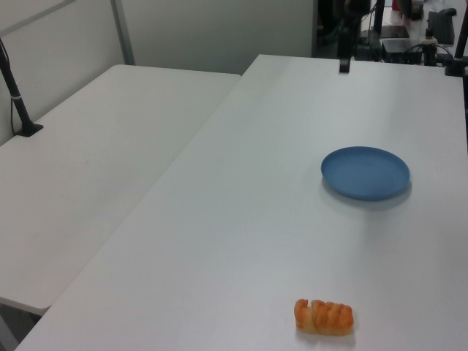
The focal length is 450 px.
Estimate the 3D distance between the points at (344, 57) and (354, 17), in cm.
7.9
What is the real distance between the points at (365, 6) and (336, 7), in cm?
5.7
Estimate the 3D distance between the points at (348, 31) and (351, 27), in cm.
2.6
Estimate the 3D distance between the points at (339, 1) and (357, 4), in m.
0.04
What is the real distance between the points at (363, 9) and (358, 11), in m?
0.01
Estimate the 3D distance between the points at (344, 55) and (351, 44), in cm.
3.4
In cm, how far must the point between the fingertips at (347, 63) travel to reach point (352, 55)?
4.4
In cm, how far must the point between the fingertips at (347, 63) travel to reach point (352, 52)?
4.5
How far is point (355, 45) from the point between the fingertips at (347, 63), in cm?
5.1
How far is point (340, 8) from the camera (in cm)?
89.8
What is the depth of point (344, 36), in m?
0.89
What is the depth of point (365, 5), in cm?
88.9
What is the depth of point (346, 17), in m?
0.90
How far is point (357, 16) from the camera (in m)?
0.90
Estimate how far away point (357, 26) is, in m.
0.93
